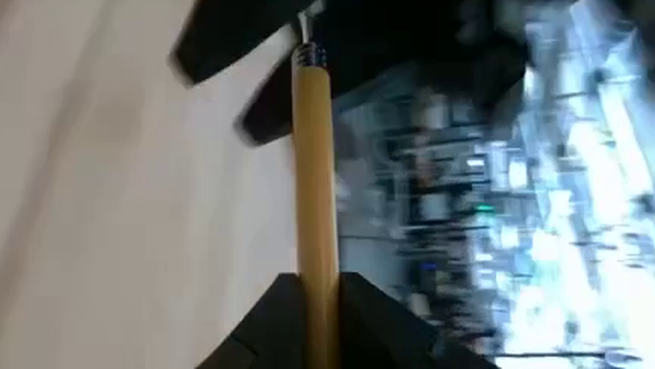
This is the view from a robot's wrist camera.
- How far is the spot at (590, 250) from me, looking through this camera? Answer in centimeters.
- 401.7 cm
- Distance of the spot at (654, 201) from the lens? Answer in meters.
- 4.003 m
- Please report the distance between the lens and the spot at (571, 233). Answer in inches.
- 161.9 in
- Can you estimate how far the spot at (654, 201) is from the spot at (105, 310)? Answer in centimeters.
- 457.8 cm
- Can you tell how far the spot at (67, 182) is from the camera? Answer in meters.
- 0.207 m
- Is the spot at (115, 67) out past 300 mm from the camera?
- no
